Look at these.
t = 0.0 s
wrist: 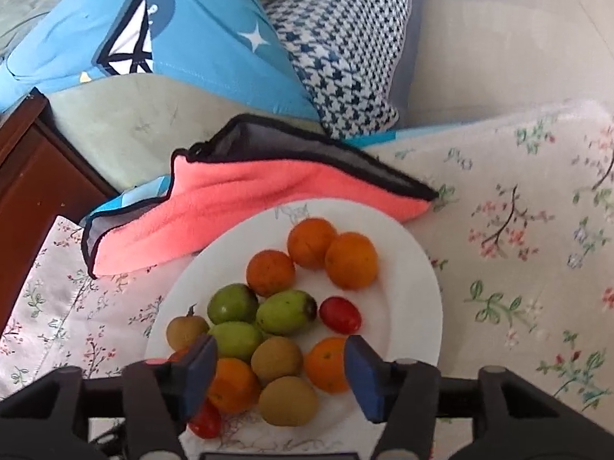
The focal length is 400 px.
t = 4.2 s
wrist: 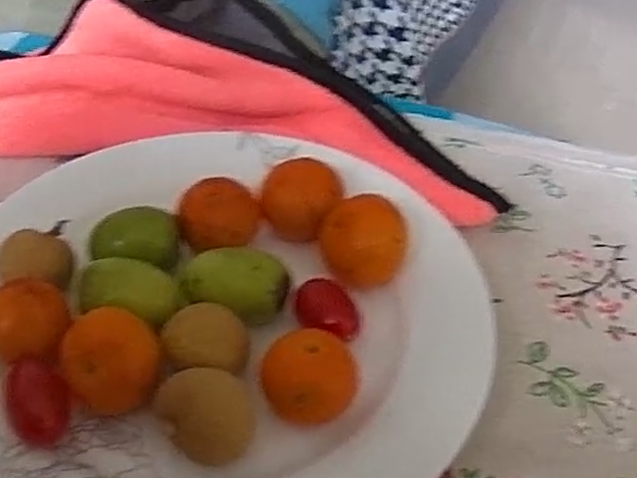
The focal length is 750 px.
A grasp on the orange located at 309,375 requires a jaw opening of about 0.030 meters.
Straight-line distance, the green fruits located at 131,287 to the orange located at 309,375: 0.067 meters.
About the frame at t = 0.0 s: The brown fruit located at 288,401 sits 0.196 meters from the camera.
